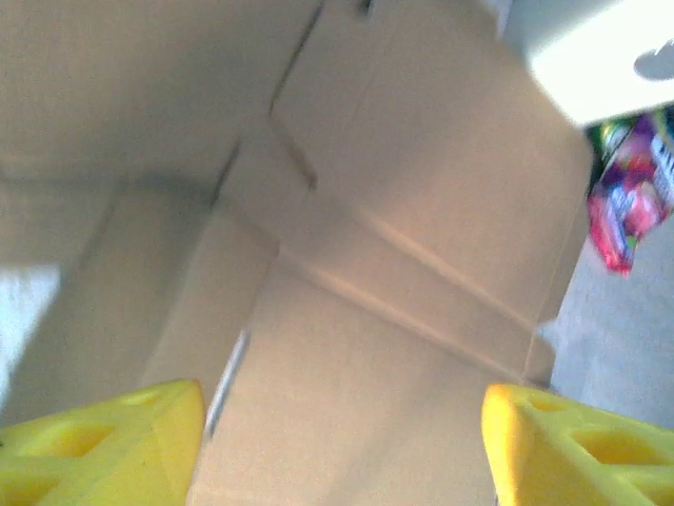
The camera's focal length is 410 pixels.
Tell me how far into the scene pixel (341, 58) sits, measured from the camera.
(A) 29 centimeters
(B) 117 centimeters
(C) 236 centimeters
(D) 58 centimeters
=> A
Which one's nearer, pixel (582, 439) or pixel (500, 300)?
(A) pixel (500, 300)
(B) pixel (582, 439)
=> B
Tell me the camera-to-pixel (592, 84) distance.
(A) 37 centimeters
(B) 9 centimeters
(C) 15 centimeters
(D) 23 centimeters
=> A
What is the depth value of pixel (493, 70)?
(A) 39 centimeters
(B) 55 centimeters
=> A
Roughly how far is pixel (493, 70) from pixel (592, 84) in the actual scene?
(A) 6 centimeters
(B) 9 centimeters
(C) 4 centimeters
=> B
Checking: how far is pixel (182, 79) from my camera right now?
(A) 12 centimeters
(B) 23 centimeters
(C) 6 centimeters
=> B
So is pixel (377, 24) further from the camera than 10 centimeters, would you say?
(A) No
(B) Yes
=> B
